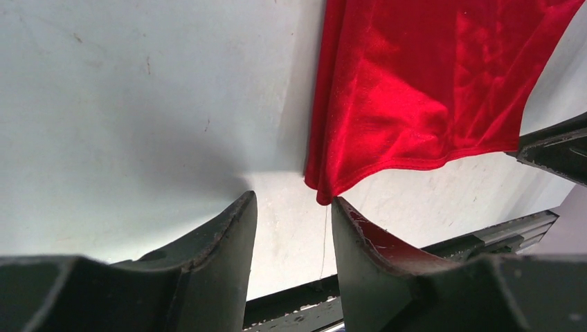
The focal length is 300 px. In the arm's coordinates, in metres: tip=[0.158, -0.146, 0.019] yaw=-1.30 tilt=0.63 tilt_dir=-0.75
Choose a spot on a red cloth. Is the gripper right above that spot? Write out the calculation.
Red cloth: pixel (430, 65)
Spot straight below the gripper: (278, 188)
Error right in the picture ~ 0.099 m
Error up in the picture ~ 0.053 m
Picture right, in the arm's axes = (cos(yaw), sin(yaw)) = (cos(-1.30), sin(-1.30)) = (0.267, -0.964)
Picture up, in the arm's axes = (-sin(yaw), cos(yaw)) = (0.964, 0.267)
Move = error right * picture right + error up * picture up = 0.099 * (0.267, -0.964) + 0.053 * (0.964, 0.267) = (0.078, -0.081) m
New position = tip + move = (0.158, -0.146) + (0.078, -0.081) = (0.236, -0.227) m
Length of the move = sqrt(0.078**2 + (-0.081)**2) = 0.112 m
Lined up (within 0.02 m)? 0.112 >= 0.02, so no
